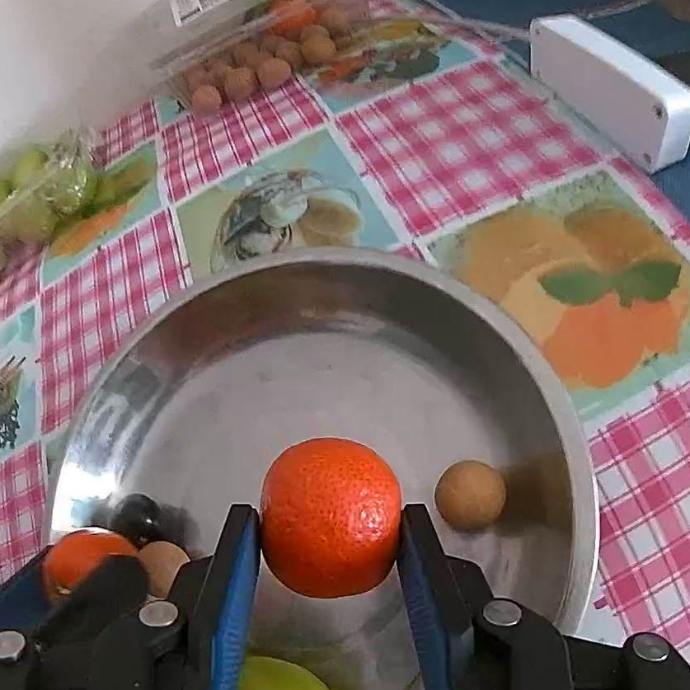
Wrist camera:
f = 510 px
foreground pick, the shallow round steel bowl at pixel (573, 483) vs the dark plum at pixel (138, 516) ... the shallow round steel bowl
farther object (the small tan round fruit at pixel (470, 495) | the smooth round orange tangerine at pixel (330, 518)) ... the small tan round fruit
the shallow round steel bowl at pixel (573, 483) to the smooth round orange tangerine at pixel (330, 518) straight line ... 8.7 centimetres
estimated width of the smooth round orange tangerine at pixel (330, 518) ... 3.3 centimetres
